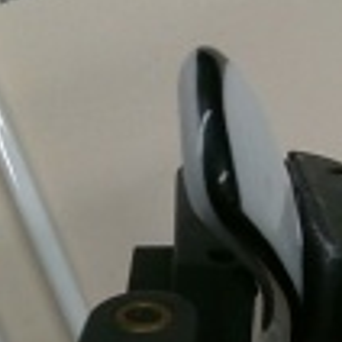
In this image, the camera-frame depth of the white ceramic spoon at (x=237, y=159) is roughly 0.085 metres.
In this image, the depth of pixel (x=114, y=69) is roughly 0.200 metres.
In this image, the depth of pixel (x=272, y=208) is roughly 0.088 metres.
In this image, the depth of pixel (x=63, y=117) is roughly 0.192 metres.
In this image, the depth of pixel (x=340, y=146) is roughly 0.205 metres.
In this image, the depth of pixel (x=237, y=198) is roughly 0.083 metres.
